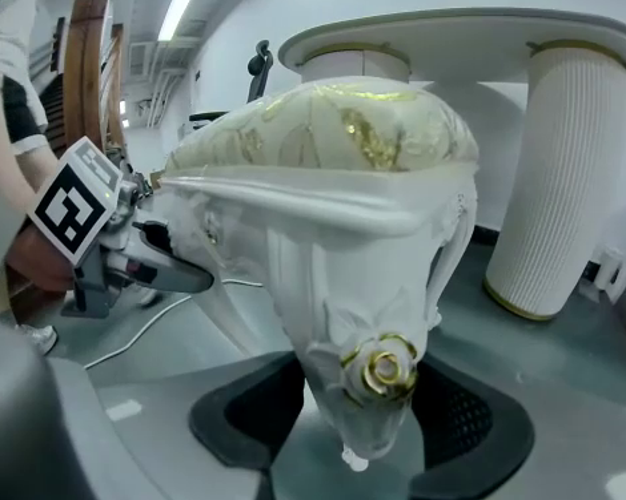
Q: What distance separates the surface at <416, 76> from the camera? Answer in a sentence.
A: From the viewpoint of this photo, the surface at <416, 76> is 700 mm away.
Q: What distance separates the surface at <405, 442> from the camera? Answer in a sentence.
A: From the viewpoint of this photo, the surface at <405, 442> is 235 mm away.
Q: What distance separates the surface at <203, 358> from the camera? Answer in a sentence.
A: From the viewpoint of this photo, the surface at <203, 358> is 432 mm away.
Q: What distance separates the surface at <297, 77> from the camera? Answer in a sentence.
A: From the viewpoint of this photo, the surface at <297, 77> is 1254 mm away.
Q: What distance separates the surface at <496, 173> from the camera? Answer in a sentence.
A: From the viewpoint of this photo, the surface at <496, 173> is 622 mm away.
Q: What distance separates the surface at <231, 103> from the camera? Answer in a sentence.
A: From the viewpoint of this photo, the surface at <231, 103> is 2055 mm away.
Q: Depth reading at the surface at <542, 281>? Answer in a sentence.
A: From where the picture was taken, the surface at <542, 281> is about 305 mm away.
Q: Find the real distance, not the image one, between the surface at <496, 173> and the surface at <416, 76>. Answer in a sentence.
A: From the surface at <496, 173> to the surface at <416, 76> it is 602 mm.
